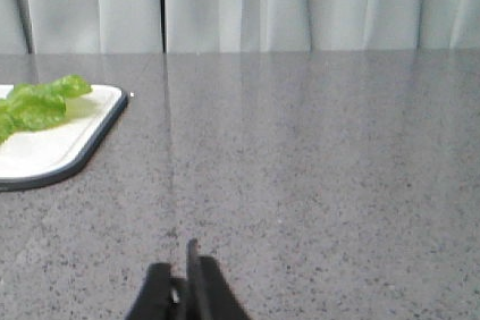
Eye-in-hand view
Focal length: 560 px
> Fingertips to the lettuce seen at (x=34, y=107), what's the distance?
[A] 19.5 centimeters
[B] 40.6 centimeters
B
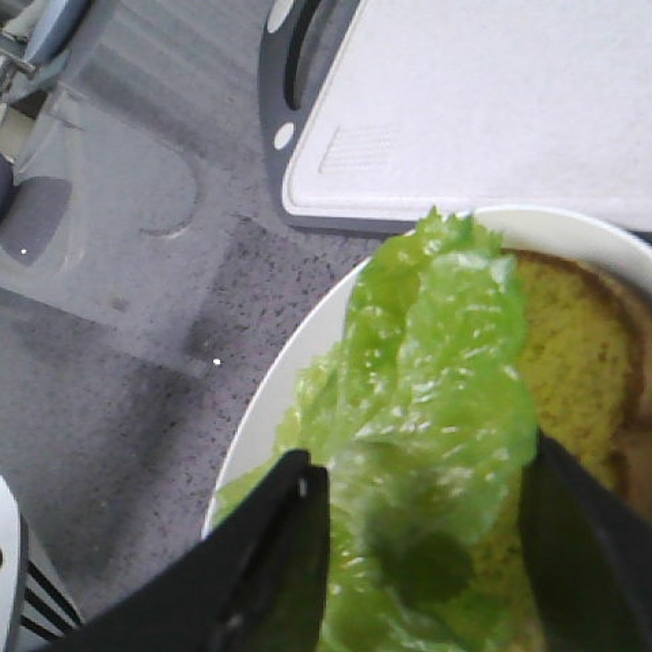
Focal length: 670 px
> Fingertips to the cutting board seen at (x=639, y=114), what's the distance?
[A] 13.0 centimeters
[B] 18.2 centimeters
A
